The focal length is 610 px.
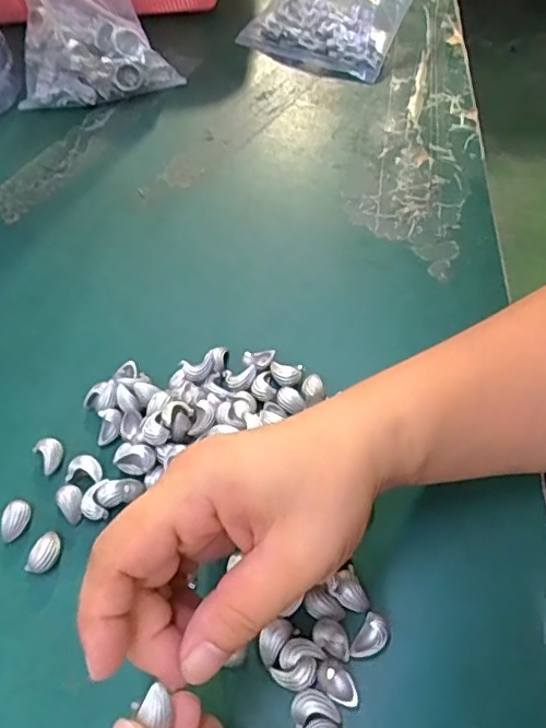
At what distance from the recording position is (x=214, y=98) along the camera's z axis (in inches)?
19.78

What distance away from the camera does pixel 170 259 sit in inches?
16.39

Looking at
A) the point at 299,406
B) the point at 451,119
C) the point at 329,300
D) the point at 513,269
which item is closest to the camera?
the point at 299,406

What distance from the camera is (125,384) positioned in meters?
0.34

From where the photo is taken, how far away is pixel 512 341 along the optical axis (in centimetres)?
27.2

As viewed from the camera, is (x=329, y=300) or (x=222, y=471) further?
(x=329, y=300)

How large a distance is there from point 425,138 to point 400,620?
0.34 meters

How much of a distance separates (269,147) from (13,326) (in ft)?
0.75

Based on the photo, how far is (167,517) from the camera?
0.20 m

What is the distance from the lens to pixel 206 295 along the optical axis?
1.309 feet

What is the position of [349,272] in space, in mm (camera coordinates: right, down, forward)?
(51, -60, 393)

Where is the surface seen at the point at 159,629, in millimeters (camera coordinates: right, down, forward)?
(-39, 92, 222)

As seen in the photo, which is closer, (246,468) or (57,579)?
(246,468)

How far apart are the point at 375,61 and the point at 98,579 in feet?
1.50

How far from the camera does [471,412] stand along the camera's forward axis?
0.25m

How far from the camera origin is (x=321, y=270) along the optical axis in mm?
399

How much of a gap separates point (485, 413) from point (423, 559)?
0.275ft

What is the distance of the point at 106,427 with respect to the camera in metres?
0.34

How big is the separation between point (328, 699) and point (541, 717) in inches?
3.43

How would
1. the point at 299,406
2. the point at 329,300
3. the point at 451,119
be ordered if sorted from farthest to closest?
the point at 451,119 > the point at 329,300 > the point at 299,406

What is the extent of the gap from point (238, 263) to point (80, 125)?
209 mm

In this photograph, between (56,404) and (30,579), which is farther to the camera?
(56,404)

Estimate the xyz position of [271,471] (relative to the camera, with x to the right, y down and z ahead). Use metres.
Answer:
(0.000, 0.037, 0.212)
